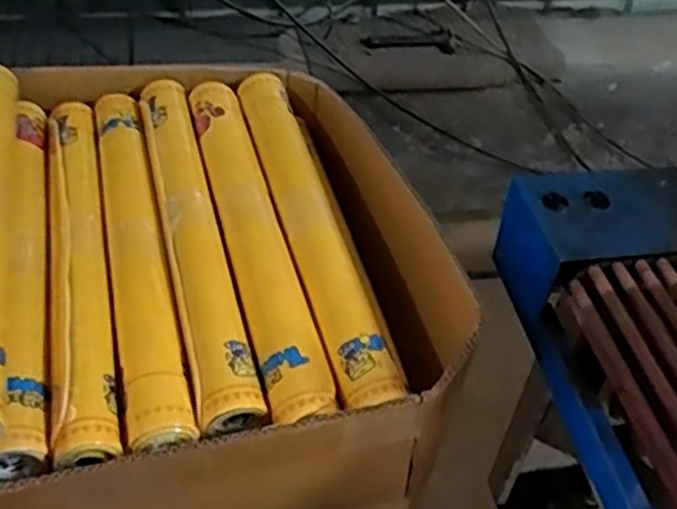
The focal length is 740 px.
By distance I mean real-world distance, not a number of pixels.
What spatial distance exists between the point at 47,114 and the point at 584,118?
1179mm

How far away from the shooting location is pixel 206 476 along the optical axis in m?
0.590

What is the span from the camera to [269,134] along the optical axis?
915 mm

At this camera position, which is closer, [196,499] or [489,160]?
[196,499]

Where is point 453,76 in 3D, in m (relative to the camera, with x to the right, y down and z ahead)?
(0.243, -0.376, 1.561)

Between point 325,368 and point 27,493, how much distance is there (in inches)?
10.49

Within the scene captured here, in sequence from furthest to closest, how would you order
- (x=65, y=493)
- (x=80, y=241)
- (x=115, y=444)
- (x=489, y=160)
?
(x=489, y=160), (x=80, y=241), (x=115, y=444), (x=65, y=493)

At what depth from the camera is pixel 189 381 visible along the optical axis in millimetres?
685

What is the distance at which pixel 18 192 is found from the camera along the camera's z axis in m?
0.843

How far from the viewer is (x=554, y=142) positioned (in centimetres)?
168.5

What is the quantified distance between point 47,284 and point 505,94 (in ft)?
3.677

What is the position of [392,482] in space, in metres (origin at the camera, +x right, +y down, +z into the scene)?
(0.050, 0.208, 0.684)

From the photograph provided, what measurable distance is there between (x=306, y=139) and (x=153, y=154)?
0.193 meters

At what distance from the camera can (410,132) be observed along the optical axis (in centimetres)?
161.0

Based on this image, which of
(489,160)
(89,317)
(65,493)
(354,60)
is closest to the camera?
(65,493)

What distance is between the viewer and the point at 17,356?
26.31 inches

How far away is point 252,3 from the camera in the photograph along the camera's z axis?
154.0 centimetres

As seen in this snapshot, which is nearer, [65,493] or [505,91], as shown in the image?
[65,493]

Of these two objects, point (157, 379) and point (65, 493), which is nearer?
point (65, 493)

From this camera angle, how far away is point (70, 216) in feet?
2.671

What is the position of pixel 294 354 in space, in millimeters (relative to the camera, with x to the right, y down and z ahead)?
(-41, 93, 700)

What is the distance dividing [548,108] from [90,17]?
3.218 feet

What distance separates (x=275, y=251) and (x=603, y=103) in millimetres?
1170
